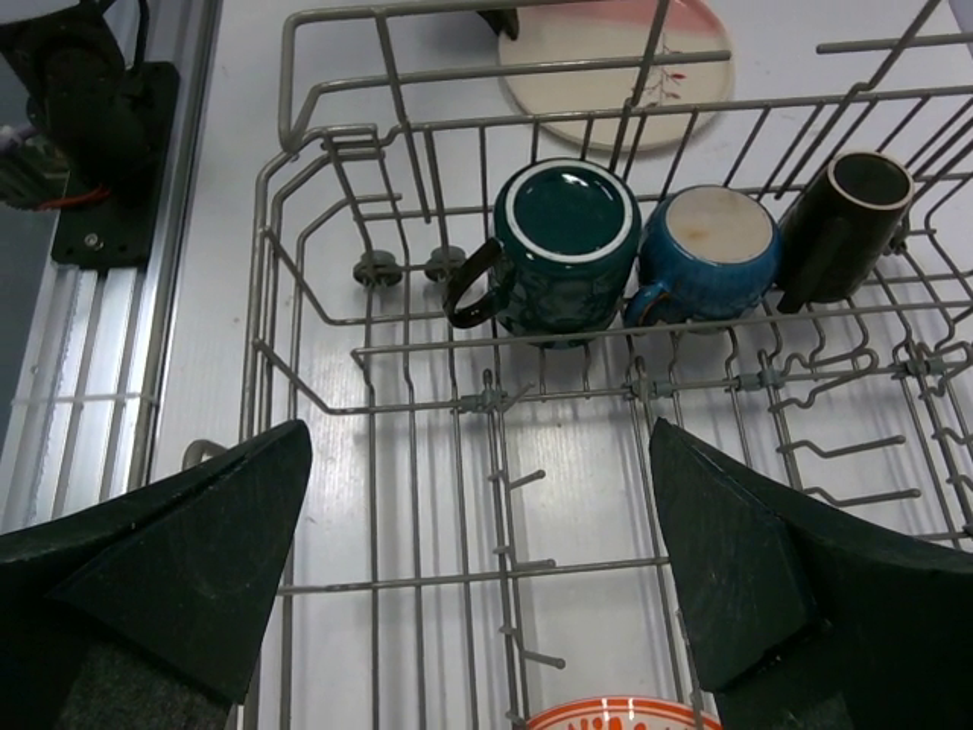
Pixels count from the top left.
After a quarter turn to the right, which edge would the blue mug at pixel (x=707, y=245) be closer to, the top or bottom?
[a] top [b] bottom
[b] bottom
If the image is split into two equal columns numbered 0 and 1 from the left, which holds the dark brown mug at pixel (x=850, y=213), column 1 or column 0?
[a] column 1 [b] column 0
[a] column 1
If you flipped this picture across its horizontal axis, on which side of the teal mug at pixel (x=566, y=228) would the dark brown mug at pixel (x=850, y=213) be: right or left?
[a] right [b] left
[a] right
